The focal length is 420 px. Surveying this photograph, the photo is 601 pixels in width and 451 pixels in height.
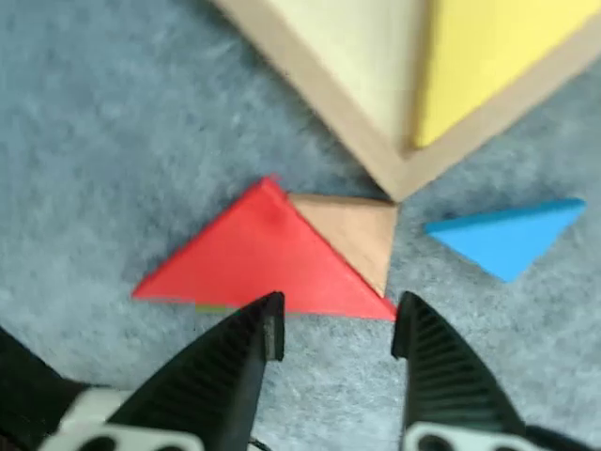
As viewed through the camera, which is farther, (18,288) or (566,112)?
(18,288)

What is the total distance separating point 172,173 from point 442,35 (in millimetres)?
90

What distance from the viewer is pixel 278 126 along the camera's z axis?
0.130 meters

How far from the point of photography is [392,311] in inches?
5.87

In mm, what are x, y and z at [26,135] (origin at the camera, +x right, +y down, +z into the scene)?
(-90, -29, 135)

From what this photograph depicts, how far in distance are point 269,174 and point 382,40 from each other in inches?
2.04

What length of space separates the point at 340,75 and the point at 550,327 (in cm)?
12.1

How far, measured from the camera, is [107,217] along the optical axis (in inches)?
5.75

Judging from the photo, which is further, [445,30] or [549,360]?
[549,360]

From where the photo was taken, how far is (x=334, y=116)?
0.120 metres

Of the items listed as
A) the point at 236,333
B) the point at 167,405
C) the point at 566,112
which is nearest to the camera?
the point at 167,405

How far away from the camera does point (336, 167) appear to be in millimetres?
135

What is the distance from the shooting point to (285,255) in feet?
0.456

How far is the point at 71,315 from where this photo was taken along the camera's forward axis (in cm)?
16.4

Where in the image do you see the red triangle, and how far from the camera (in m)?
(254, 258), 0.140 m

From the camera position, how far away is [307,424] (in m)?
0.183

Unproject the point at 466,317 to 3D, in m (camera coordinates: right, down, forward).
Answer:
(0.058, 0.034, 0.159)

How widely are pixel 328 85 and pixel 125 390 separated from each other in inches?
5.91
